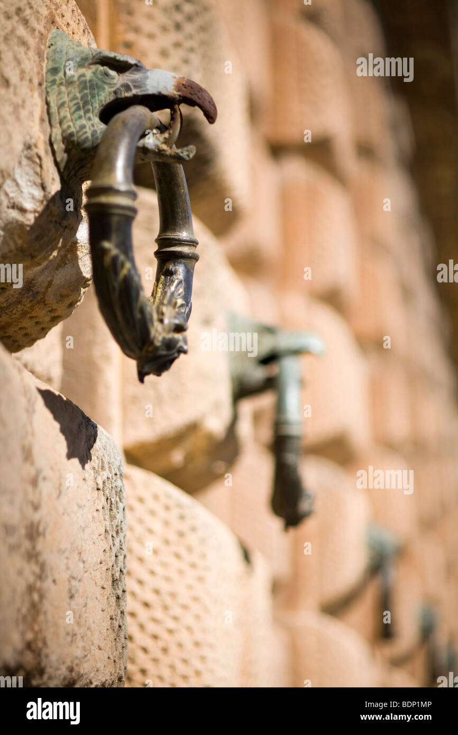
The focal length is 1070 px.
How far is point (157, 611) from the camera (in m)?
1.36
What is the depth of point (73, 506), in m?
1.00
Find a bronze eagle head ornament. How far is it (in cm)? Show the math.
Position in the image: (108, 158)
Edges: (99, 49), (164, 369)
Size in pixels = √((164 - 99)² + (369 - 49)²) = 327 px
True size ≈ 30.8 cm
Distance from the camera = focal length × true size / size in pixels = 1070 × 30.8 / 327 = 100.8 cm
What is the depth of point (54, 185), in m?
1.00
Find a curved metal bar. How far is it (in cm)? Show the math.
Position in the image: (117, 255)
Edges: (130, 107), (154, 374)
Size in pixels = √((154 - 130)² + (374 - 107)²) = 268 px
True size ≈ 23.8 cm
Distance from the camera = focal length × true size / size in pixels = 1070 × 23.8 / 268 = 95.0 cm
